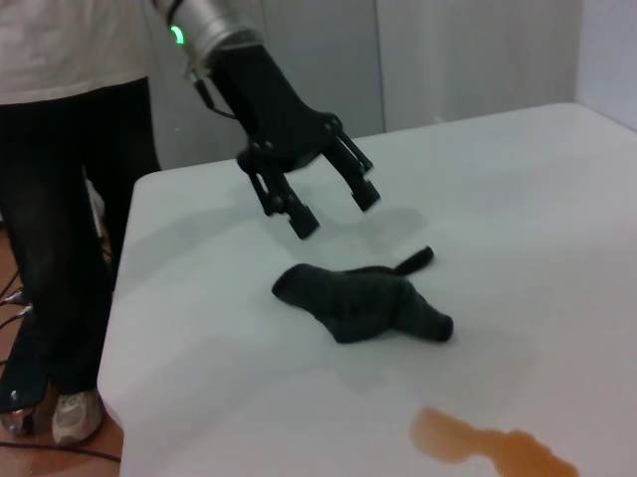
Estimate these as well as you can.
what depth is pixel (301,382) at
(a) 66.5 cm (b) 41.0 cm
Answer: b
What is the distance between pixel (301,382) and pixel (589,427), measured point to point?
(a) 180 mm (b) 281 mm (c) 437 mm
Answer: a
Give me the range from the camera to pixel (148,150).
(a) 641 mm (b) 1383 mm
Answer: b
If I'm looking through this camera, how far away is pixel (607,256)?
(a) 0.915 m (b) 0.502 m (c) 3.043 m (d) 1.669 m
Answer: b
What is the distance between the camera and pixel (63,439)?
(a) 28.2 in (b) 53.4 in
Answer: b
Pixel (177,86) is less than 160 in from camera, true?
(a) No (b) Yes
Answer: b
